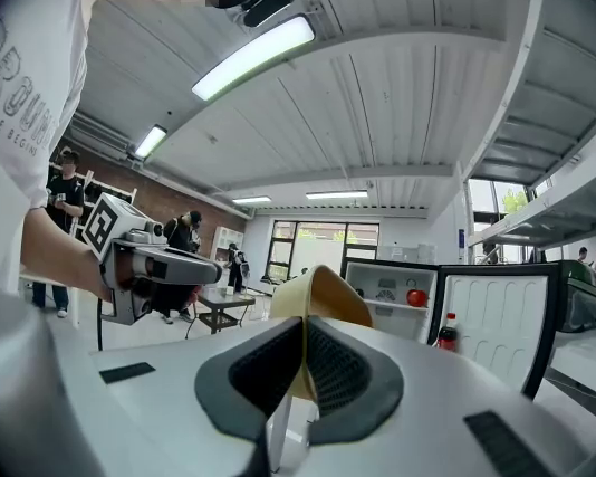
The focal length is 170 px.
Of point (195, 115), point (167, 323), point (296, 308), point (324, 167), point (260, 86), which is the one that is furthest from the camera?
point (324, 167)

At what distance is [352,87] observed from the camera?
1286mm

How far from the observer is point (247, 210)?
5.214 metres

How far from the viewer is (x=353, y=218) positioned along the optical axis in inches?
176.03

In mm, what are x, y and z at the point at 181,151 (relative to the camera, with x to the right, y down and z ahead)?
(-2379, -1732, 2803)

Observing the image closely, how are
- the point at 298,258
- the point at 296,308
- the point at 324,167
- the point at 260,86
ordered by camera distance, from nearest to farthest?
the point at 296,308 < the point at 260,86 < the point at 324,167 < the point at 298,258

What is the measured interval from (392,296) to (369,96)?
187.0 cm

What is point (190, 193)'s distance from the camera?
165.16 inches

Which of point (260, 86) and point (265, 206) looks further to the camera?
point (265, 206)

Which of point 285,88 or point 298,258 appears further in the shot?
point 298,258

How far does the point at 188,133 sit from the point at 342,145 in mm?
2534

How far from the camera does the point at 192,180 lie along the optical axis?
4.009 m

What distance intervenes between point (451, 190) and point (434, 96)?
5.890ft

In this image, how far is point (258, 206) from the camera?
5240 mm

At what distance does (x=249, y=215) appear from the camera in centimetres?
522.5

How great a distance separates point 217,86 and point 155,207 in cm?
395.6

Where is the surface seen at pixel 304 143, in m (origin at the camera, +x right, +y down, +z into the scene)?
(0.084, -1.427, 2.320)

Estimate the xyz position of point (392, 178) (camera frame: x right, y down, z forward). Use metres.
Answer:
(1.508, -0.961, 2.379)

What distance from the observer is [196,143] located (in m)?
2.549

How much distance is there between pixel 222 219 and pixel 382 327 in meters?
5.363

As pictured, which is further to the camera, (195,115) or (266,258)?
(266,258)

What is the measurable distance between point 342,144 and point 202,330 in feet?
11.046

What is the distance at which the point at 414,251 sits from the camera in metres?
3.386
